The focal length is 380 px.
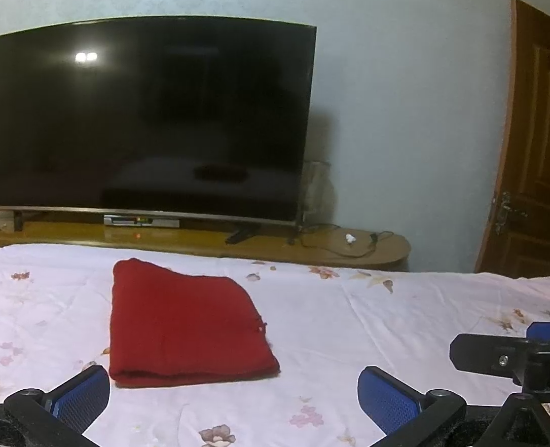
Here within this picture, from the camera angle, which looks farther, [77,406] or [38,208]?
[38,208]

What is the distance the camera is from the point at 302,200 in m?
1.445

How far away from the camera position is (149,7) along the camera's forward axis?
133.4cm

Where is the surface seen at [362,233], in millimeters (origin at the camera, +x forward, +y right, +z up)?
(1539, 357, -36)

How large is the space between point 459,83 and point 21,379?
182.8cm

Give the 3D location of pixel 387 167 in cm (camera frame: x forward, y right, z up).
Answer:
(160.2, 48.6, 25.1)

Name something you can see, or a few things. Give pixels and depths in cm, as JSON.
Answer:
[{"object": "bed", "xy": [387, 329], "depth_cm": 66.1}, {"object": "low cabinet", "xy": [336, 245], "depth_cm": 137.0}, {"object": "television", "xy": [149, 121], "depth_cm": 119.3}, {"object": "folded garment", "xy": [187, 329], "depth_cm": 50.7}]

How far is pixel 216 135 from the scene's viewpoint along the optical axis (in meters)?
1.231

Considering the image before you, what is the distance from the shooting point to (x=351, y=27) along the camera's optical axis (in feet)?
4.671

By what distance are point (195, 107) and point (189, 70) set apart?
129 millimetres

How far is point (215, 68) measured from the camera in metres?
1.167

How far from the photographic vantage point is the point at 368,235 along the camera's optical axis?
1.532 metres

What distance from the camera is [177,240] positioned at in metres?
1.223

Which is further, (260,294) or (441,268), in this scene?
(441,268)

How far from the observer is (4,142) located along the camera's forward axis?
1133 mm

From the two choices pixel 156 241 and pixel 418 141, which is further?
pixel 418 141

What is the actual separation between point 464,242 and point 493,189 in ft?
1.019

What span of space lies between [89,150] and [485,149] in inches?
66.40
